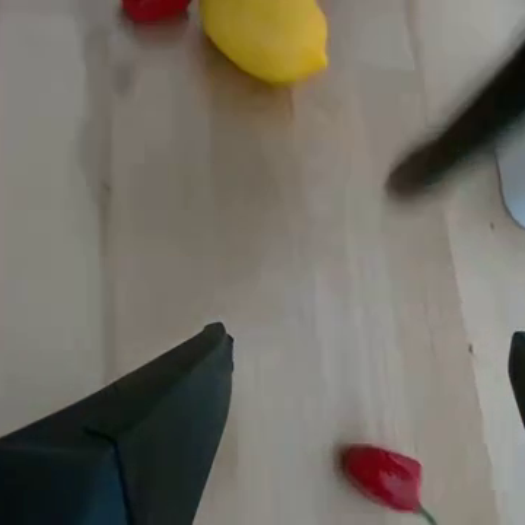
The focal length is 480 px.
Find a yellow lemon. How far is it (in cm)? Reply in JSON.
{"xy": [267, 34], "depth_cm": 23.3}
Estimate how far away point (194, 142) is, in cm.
23.4
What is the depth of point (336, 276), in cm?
24.8
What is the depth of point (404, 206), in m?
0.28
